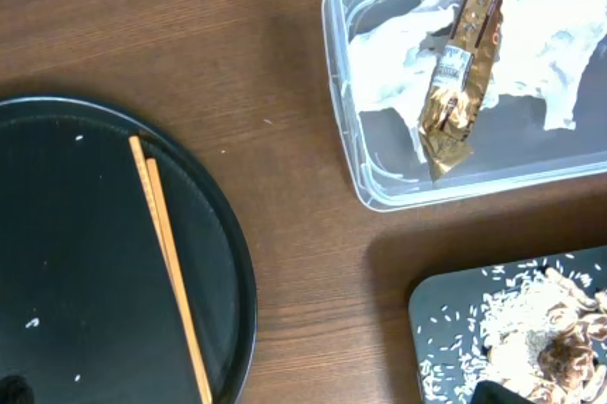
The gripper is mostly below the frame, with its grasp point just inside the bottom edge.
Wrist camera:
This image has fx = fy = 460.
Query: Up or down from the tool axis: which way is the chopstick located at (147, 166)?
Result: down
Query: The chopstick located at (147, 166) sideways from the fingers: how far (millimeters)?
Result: left 88 millimeters
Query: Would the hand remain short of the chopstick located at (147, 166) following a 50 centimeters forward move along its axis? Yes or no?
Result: no
